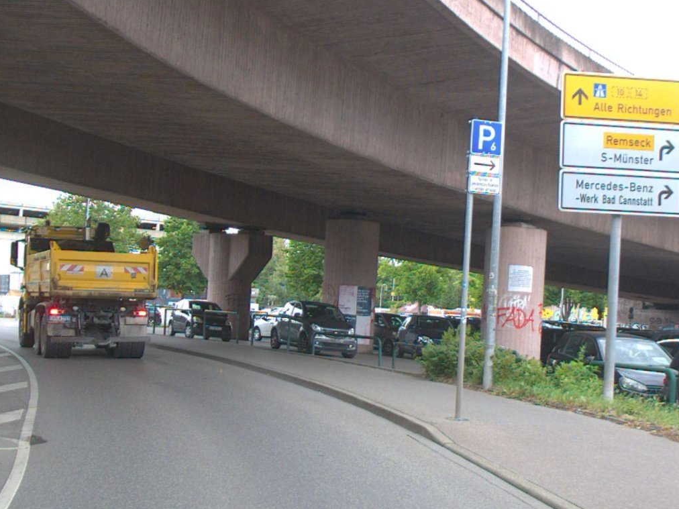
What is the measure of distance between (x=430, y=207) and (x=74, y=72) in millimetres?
16732

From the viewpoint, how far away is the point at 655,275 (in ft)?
181

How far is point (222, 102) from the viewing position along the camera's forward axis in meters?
23.8

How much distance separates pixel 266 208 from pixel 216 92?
85.8ft

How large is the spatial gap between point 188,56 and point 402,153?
9.29m

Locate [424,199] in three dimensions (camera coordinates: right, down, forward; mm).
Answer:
(2749, -1700, 35025)

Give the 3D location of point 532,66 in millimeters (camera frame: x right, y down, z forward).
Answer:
(4733, -4385, 26629)

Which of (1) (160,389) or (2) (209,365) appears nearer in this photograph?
(1) (160,389)

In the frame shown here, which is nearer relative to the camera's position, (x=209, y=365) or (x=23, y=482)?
(x=23, y=482)

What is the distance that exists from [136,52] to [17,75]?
15.1ft

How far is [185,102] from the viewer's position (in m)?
24.3

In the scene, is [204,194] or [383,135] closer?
[383,135]

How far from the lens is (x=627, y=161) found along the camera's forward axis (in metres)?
16.6

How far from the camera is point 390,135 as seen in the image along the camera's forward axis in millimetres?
28936

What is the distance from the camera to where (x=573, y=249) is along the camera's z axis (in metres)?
45.9

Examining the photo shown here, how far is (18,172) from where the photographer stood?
1532 inches

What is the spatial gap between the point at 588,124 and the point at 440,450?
23.4 feet

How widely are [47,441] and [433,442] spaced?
165 inches

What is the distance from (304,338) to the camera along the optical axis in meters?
32.2

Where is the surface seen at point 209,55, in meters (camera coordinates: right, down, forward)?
(-2.61, -3.83, 22.18)

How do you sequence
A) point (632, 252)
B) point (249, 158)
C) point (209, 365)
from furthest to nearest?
point (632, 252) > point (249, 158) > point (209, 365)

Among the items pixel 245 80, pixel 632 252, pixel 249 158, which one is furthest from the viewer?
pixel 632 252

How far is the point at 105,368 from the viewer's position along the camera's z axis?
23748 mm
